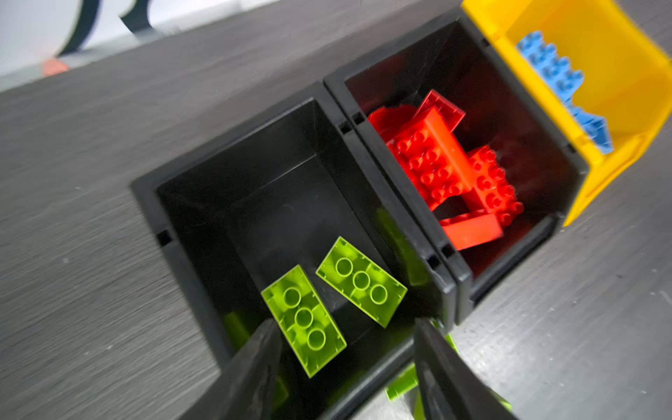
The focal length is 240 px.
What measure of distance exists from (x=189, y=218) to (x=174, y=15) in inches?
9.88

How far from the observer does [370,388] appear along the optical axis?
0.484 ft

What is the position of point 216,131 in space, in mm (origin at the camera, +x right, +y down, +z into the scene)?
(-119, -61, 219)

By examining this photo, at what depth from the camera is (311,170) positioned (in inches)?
8.45

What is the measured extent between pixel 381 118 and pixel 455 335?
188mm

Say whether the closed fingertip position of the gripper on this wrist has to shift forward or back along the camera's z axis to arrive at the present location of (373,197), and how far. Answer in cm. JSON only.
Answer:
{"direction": "forward", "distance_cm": 5.0}

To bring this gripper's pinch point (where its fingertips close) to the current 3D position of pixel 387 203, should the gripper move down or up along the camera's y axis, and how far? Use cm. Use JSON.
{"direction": "up", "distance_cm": 4.9}

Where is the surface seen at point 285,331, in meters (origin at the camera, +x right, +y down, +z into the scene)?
(-0.041, 0.085, 0.164)

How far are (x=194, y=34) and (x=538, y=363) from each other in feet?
1.42

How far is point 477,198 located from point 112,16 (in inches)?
15.50

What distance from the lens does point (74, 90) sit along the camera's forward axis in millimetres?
216

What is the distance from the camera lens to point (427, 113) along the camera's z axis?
0.17 m

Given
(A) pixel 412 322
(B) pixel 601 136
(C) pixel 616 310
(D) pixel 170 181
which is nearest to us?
(D) pixel 170 181

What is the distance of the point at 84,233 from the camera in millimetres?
191

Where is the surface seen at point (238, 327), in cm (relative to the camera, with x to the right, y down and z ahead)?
(-5.8, 6.6, 13.1)

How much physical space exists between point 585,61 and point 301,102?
0.26m

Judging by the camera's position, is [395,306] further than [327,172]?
No

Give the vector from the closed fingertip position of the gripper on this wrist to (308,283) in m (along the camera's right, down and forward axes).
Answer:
(-0.024, 0.006, 0.078)

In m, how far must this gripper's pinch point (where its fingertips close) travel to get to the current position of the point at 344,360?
0.10

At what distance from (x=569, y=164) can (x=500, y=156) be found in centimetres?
4.6

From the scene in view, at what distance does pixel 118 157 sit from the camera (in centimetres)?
20.7

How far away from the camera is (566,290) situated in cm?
21.8

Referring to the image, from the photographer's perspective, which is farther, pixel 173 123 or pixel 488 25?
pixel 173 123

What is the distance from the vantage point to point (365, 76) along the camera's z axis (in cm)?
16.0

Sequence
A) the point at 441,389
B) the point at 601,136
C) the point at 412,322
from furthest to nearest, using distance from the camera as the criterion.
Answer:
the point at 601,136, the point at 412,322, the point at 441,389

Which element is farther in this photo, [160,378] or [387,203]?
[160,378]

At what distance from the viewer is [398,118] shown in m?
0.22
